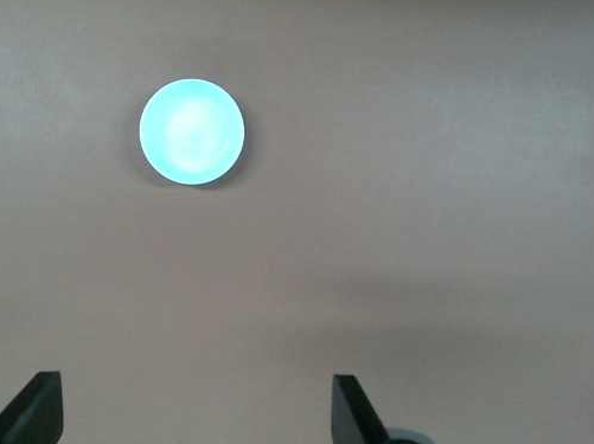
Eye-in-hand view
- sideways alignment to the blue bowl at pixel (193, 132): 3 cm to the left
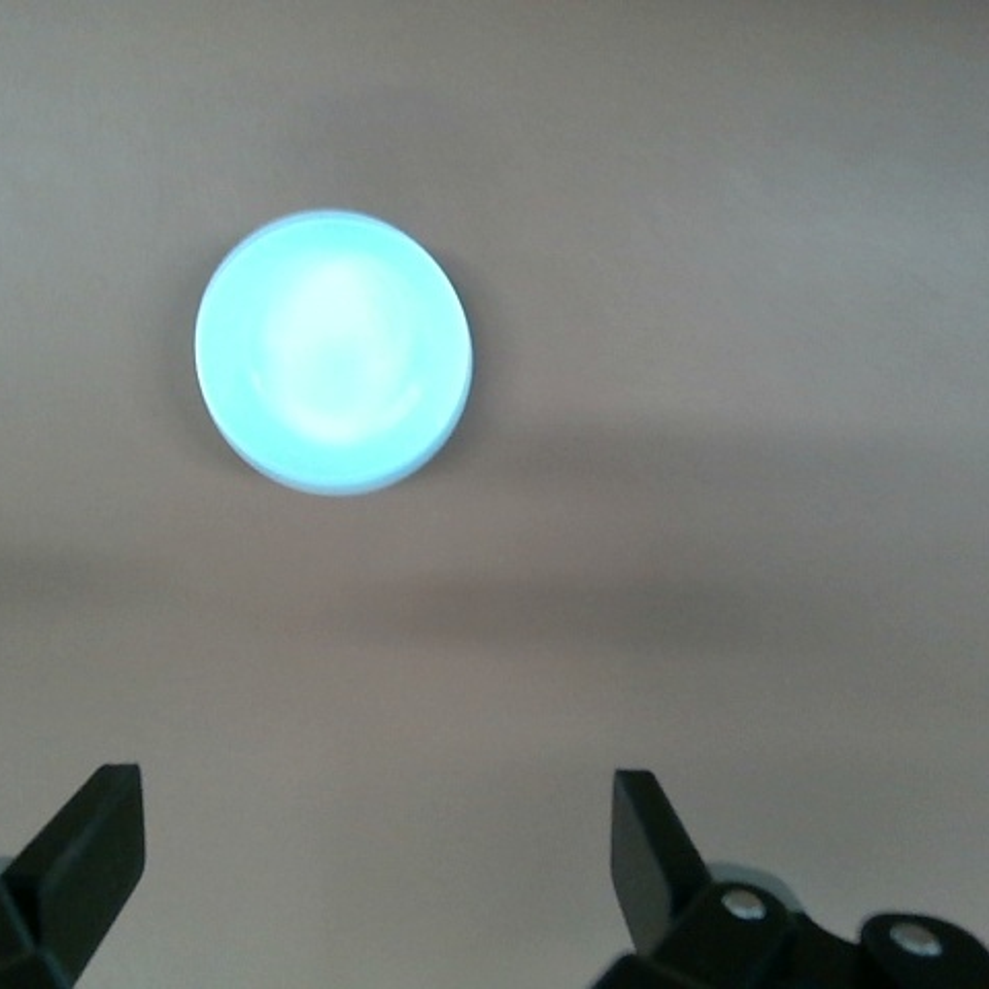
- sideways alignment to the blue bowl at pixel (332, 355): 4 cm to the left
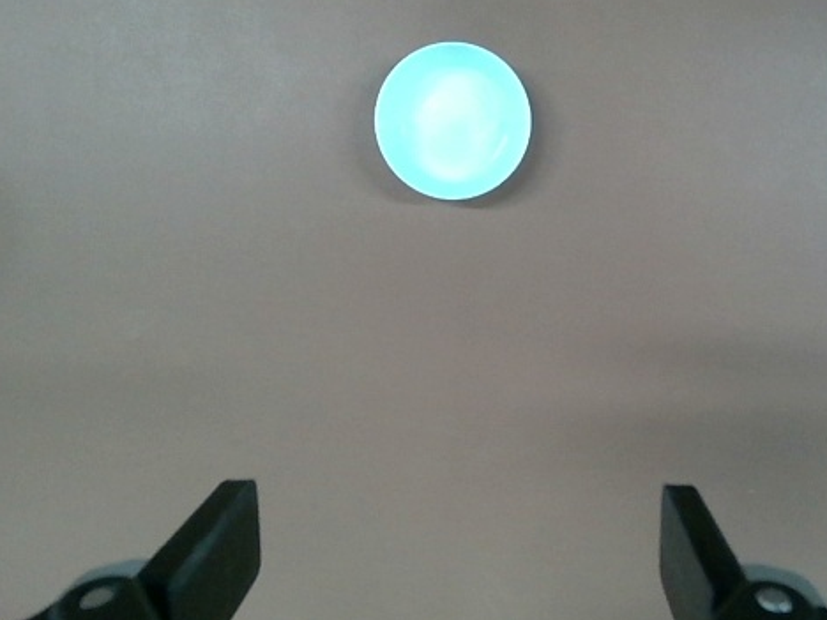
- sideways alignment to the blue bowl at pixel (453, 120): 3 cm to the left
